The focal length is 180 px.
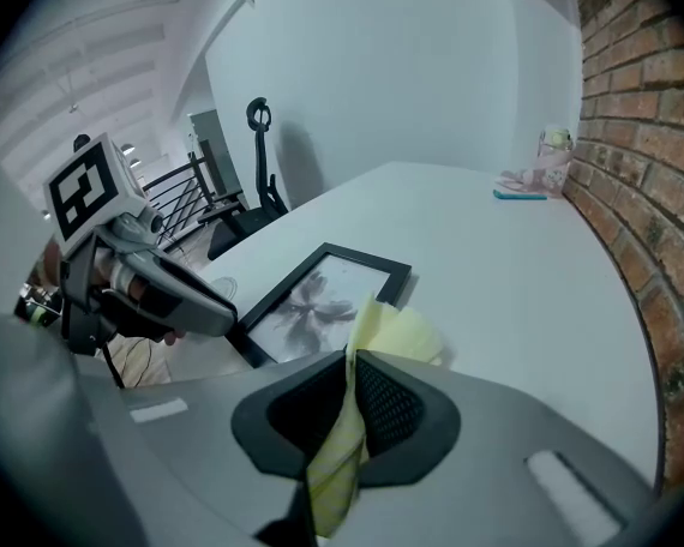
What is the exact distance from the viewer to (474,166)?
51.4 centimetres

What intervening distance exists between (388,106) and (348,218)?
71.1 centimetres

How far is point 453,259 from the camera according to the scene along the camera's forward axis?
0.620 feet

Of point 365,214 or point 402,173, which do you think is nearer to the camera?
point 365,214

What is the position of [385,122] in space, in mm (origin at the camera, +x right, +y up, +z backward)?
(188, 669, -636)

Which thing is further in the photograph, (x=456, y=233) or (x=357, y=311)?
(x=456, y=233)

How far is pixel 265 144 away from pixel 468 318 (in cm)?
169.8

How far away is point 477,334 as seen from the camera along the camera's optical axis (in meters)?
0.125

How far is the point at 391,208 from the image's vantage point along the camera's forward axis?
303mm

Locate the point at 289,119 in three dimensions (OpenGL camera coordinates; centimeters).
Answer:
(-35.8, 100.2, -93.1)

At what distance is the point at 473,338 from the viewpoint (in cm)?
12.3

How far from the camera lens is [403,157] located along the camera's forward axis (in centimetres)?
69.0

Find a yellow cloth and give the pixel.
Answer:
(353,440)

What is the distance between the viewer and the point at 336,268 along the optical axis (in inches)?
7.80

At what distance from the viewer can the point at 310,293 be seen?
176mm

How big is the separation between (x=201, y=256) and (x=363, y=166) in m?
2.148

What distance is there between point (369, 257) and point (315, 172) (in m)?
1.135

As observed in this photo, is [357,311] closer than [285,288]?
Yes
